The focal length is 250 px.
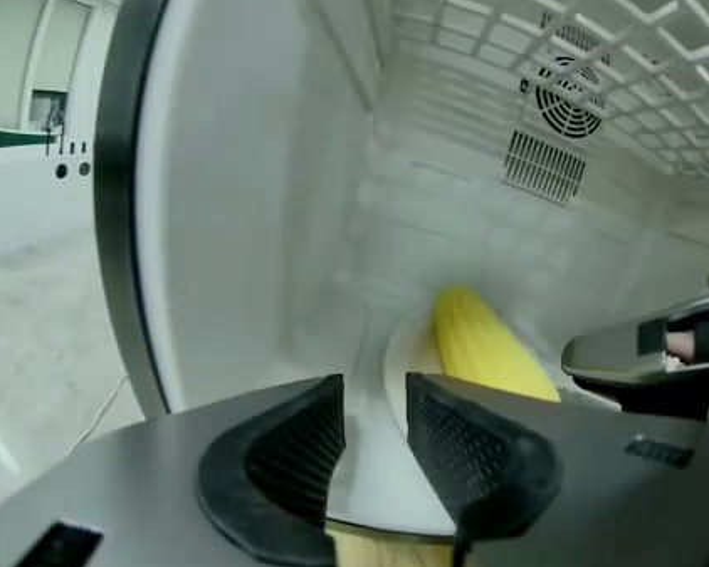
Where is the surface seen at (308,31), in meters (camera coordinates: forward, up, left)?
(0.062, 0.085, 0.018)

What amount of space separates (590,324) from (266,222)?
36.3 centimetres

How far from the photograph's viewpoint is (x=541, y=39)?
9.4 centimetres

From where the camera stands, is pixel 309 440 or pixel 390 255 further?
pixel 390 255

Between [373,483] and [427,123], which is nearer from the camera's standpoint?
[373,483]

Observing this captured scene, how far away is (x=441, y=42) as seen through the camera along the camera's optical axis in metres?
0.145

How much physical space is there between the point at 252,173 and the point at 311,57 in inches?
2.00

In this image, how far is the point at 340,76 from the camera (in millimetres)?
103

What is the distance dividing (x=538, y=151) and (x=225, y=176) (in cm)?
26.6

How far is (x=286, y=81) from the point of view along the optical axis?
0.067m

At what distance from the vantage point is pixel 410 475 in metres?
0.115

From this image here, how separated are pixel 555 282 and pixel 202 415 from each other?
0.318 metres

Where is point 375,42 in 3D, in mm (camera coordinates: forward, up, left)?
(127, 162, -11)

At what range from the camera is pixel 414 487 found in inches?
4.32

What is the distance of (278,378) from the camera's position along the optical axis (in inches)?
5.90

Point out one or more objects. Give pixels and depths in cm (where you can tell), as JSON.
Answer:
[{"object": "round fan grille", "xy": [563, 93], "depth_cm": 14.1}, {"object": "white plate", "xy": [412, 356]}]

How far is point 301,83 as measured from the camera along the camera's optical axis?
7.5 cm

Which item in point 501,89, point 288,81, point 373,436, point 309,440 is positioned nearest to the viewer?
point 288,81
